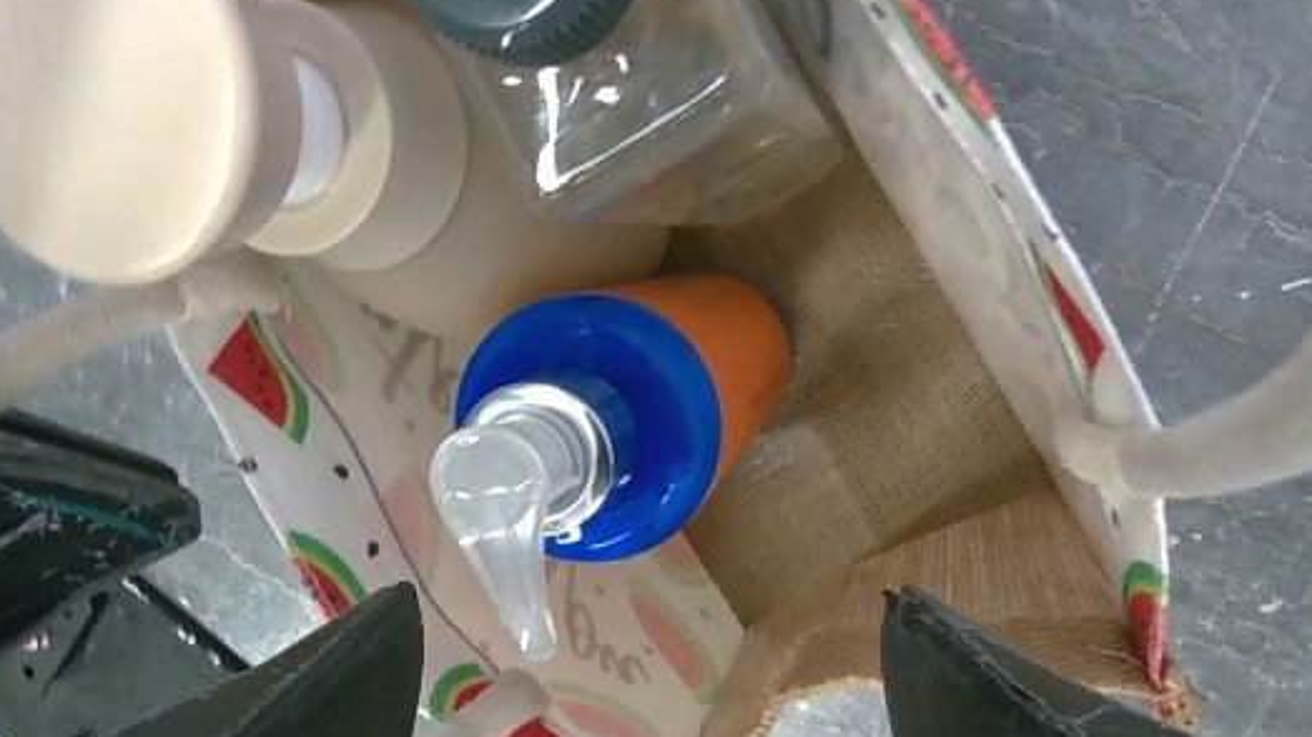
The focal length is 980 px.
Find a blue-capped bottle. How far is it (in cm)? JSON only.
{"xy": [605, 409], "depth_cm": 17.3}
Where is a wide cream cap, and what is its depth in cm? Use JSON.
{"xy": [121, 114], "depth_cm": 12.3}
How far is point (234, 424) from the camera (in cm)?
19.8
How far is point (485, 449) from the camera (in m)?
0.155
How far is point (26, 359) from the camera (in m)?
0.168
